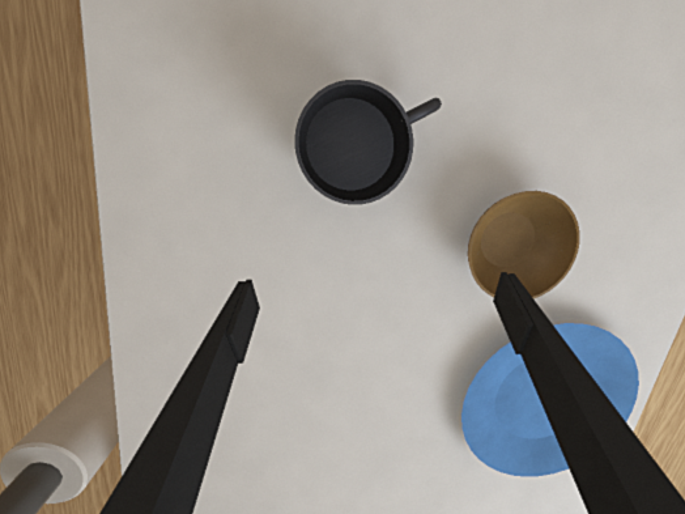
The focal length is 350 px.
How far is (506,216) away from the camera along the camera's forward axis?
36.0 cm

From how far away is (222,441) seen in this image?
442mm

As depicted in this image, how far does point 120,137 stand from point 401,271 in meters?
0.30

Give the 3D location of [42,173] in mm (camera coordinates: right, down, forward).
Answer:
(-815, -227, 1030)

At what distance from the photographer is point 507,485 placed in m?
0.48

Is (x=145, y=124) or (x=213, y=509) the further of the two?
(x=213, y=509)

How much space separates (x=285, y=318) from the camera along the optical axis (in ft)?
1.29

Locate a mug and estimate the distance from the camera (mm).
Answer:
(356, 140), 336 mm

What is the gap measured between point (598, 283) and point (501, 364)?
14.9cm

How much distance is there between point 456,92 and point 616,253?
263 mm

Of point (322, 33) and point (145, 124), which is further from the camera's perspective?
point (145, 124)

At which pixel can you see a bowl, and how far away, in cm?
(524, 242), 36.9 cm

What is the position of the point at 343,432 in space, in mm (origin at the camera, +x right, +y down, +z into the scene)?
(3, 224, 443)

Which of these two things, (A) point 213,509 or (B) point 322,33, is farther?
(A) point 213,509

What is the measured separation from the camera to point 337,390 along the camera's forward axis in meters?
0.42

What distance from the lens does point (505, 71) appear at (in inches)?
12.71

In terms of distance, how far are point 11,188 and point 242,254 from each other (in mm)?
1062

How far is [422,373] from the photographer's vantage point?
0.42 m

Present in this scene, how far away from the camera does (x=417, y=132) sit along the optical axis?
33.8 cm

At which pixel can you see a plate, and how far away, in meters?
[518,413], 0.439 meters
